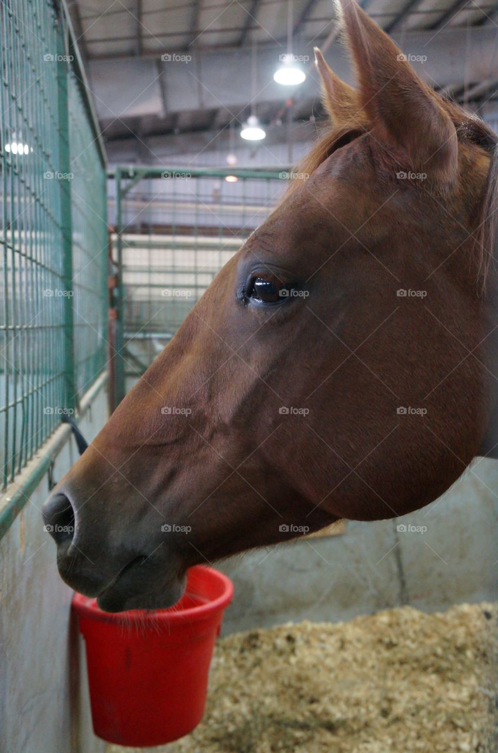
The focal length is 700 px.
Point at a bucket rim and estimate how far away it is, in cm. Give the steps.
Pixel: (159, 615)
Edge pixels: (79, 616), (233, 595)
Size in the image = √((233 - 79)² + (616 - 595)²) = 155 px
Real size ≈ 30.8 cm
Distance = focal length · real size / size in the image = 700 · 30.8 / 155 = 139.1 cm
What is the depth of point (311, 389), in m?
0.982
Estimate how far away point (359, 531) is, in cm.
239.6
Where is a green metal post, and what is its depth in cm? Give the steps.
Pixel: (66, 217)
Edge pixels: (60, 18), (72, 409)
Size in the image = √((72 - 60)² + (409 - 18)²) = 391 px
Real size ≈ 94.1 cm
Distance = focal length · real size / size in the image = 700 · 94.1 / 391 = 168.5 cm
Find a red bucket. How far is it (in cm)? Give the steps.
Pixel: (152, 663)
Edge pixels: (105, 739), (211, 567)
Size in the image = √((211 - 105)² + (739 - 567)²) = 202 px
Real size ≈ 40.3 cm
Distance = focal length · real size / size in the image = 700 · 40.3 / 202 = 139.7 cm
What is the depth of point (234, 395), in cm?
99.2
